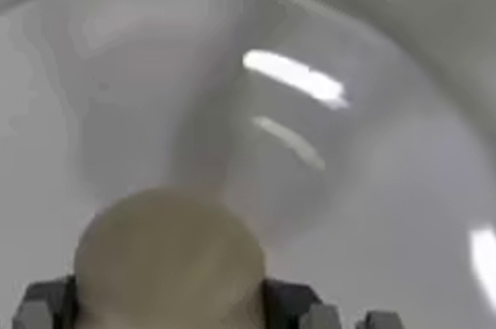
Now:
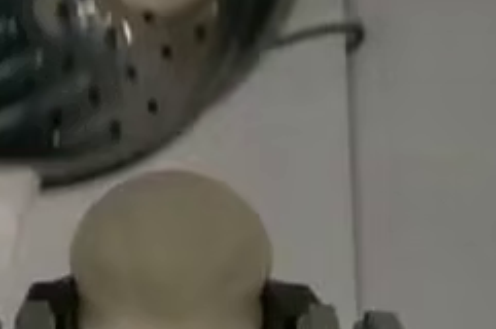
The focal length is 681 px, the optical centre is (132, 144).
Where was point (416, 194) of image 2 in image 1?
out of view
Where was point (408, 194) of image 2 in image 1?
out of view
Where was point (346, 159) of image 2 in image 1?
out of view
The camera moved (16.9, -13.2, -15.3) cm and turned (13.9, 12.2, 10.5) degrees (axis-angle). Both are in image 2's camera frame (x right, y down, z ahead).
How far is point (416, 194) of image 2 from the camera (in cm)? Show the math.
Same point in image 1: out of view, so can't triangulate
Depth by eye ≈ 51.0 cm
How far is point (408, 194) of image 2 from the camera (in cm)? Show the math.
Same point in image 1: out of view, so can't triangulate
Depth by eye ≈ 51.6 cm
